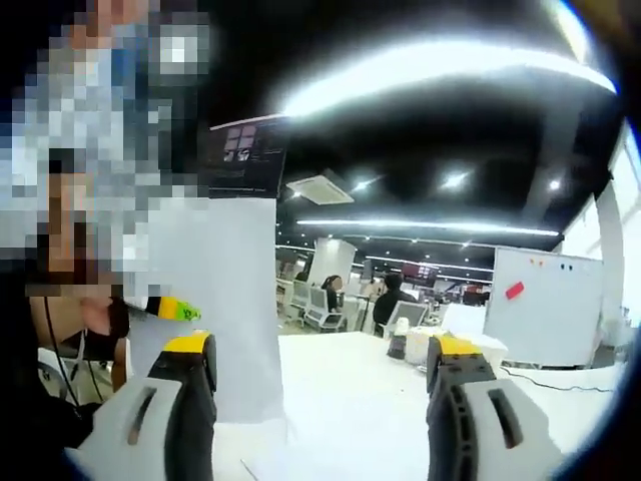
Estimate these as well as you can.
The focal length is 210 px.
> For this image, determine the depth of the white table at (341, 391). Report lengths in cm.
42.1 centimeters
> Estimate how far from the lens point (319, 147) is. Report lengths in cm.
281.8 centimeters
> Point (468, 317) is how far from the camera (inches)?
31.8 inches
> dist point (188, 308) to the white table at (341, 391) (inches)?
16.4 inches
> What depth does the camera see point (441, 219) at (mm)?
3800 millimeters
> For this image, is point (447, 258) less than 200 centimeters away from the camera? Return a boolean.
false
